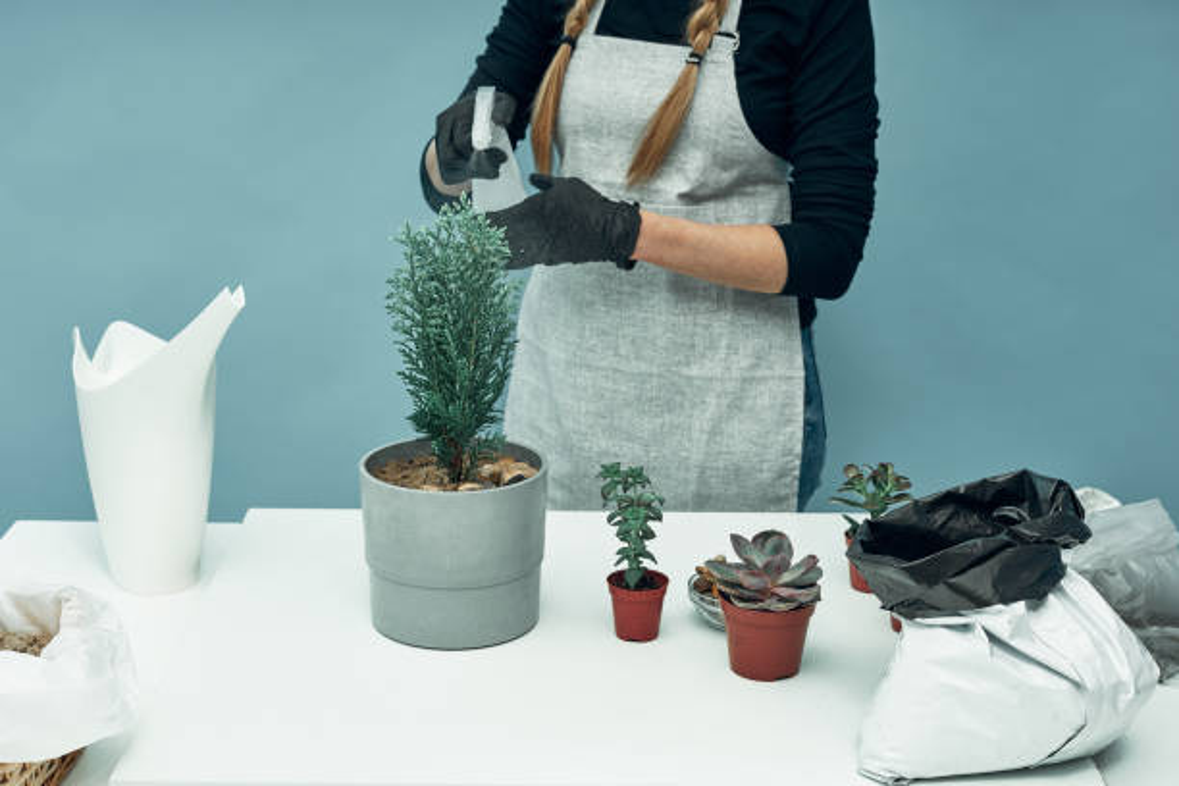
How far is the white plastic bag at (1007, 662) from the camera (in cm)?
87.1
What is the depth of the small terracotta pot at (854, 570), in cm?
122.3
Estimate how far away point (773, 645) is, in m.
1.012
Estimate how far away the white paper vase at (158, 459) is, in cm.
114.6
